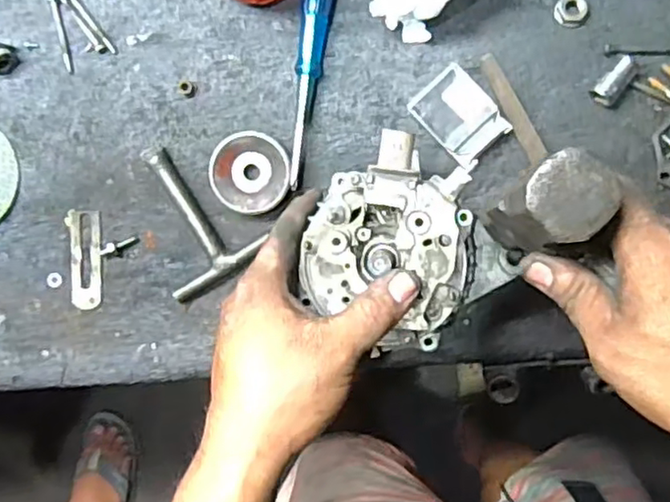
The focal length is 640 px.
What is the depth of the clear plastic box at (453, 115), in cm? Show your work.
Opposite edges: (429, 82), (490, 148)
Real span ≈ 7.2 cm
Apparent span = √((490 − 429)² + (148 − 82)²) = 90 px
Depth = focal length × real span ÷ apparent span = 640 × 7.2 ÷ 90 = 51.2 cm
